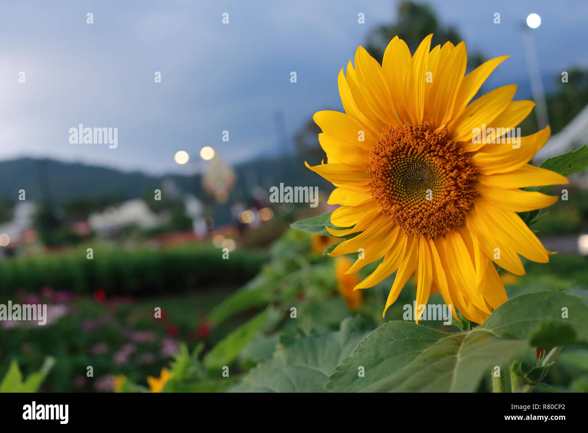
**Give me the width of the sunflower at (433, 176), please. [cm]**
18.5 centimeters

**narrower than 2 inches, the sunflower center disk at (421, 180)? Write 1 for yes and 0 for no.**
0

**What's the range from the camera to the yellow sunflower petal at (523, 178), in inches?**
15.5 inches

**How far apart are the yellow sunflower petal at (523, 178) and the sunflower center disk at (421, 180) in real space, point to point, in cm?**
7.6 centimeters

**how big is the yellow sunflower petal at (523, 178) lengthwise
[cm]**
5.2 centimeters

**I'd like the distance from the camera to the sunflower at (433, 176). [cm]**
45.1 centimeters

